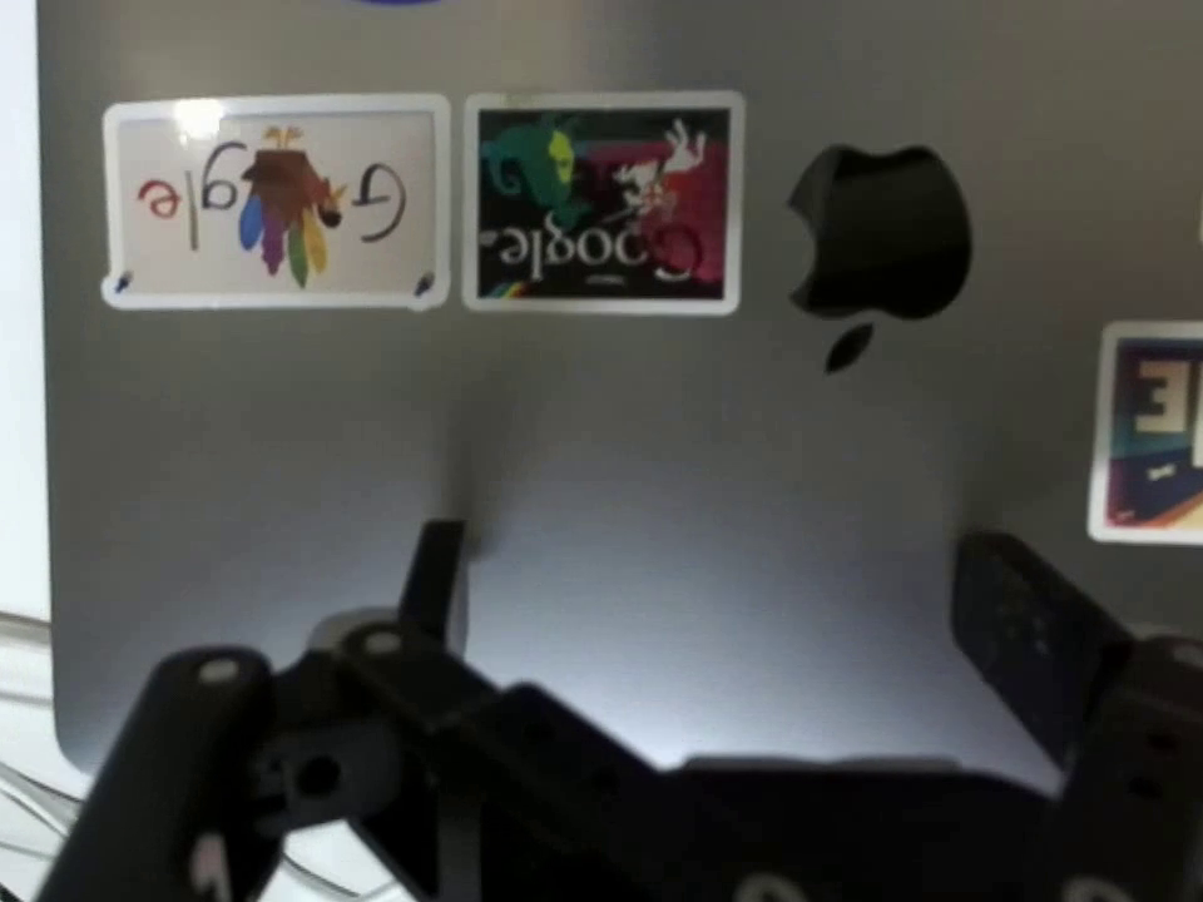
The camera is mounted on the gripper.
Input: Could a parallel gripper set to 63 millimeters close around the black apple logo near (886,232)? True or false?
Output: true
Input: How far back from the lens is the lid near (667,427)? A rough figure will do. Use a full sentence.
Output: The distance from the camera to the lid near (667,427) comes out to 163 millimeters.
Input: Checking: how far is the lid near (667,427) from the black apple logo near (886,232)? A rough figure will do. Use a full sentence.
Output: The lid near (667,427) and the black apple logo near (886,232) sit about 49 millimeters from each other.
